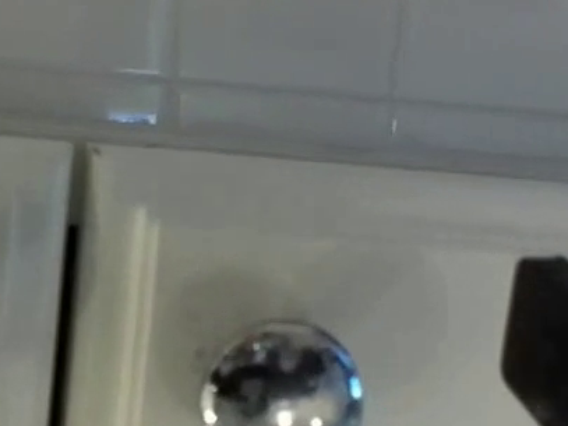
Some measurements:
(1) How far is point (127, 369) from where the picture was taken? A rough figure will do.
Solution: Around 20 cm.
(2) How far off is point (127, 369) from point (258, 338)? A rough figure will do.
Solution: Around 3 cm.
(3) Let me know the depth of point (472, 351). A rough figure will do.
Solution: Around 22 cm.
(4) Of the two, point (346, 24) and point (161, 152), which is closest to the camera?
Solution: Point (161, 152).
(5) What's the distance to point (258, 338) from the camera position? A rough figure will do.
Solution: Around 19 cm.
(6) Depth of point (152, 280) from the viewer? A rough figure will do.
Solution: Around 20 cm.
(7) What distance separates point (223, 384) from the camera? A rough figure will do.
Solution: Around 19 cm.
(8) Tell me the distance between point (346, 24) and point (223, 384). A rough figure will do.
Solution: Around 37 cm.
